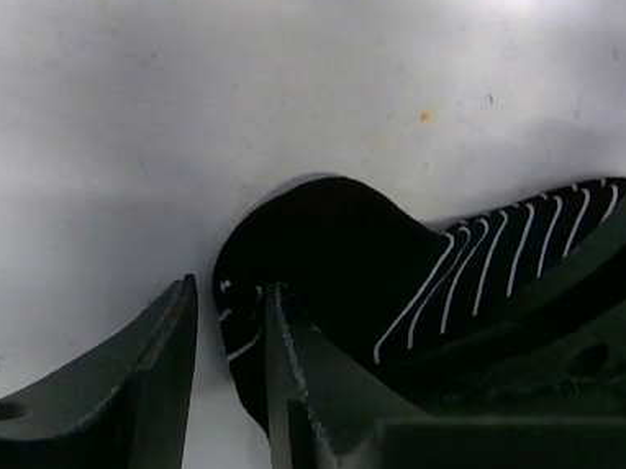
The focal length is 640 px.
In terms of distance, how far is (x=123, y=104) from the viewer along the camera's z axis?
12.9 cm

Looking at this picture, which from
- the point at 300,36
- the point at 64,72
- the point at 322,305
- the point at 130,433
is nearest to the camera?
the point at 130,433

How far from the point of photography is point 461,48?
0.551ft

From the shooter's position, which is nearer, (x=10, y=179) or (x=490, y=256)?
(x=10, y=179)

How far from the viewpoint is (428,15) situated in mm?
160

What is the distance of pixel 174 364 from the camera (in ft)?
0.40

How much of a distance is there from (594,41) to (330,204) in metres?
0.10

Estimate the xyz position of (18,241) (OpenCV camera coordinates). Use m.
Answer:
(-0.061, 0.002, 0.127)

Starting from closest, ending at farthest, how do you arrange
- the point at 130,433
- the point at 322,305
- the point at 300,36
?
the point at 130,433
the point at 300,36
the point at 322,305

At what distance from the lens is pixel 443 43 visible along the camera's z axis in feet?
0.54

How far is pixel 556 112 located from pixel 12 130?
0.493 feet

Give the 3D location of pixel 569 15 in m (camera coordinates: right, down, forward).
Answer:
(0.071, -0.061, 0.183)

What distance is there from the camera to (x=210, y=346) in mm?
160

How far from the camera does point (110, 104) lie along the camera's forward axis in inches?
5.02

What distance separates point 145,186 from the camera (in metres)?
0.14

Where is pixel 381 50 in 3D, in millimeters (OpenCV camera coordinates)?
(16, -45, 156)

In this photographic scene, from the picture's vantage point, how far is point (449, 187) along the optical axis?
0.599ft

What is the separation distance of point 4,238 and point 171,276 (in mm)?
38

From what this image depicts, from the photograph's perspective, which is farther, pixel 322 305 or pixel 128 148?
pixel 322 305

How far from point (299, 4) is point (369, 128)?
37 millimetres
